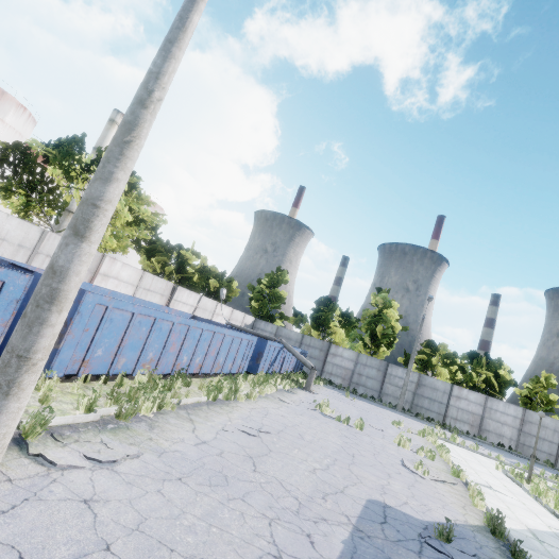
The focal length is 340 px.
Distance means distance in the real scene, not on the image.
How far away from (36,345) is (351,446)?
10348 mm

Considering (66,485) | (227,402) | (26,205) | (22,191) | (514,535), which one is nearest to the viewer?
(66,485)

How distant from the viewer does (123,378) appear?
32.1 feet

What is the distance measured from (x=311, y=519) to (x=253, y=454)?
245 cm

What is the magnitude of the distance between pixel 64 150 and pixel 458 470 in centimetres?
2338

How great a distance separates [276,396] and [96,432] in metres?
10.8

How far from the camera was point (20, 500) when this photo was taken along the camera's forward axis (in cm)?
424

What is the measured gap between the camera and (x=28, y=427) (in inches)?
216

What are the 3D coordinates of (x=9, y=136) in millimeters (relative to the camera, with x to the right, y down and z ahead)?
(-29093, -15444, 39073)

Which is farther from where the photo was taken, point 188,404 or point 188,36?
point 188,404

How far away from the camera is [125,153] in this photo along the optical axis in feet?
16.1

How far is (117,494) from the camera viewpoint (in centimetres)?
491

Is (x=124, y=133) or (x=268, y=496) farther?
(x=268, y=496)

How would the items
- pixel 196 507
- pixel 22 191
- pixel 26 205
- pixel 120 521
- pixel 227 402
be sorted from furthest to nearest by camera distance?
1. pixel 22 191
2. pixel 26 205
3. pixel 227 402
4. pixel 196 507
5. pixel 120 521

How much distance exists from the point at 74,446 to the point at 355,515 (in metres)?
5.21

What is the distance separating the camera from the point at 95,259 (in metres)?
16.7

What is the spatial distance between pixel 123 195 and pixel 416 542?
66.2 feet

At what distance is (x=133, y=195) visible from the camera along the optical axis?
20.4 m

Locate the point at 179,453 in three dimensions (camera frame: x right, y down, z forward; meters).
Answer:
(-1.94, 3.42, 6.84)

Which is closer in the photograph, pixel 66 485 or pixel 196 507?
pixel 66 485

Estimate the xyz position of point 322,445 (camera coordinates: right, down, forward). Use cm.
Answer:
(139, 524, 1062)

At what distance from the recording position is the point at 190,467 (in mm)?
6417

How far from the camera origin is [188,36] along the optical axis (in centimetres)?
535
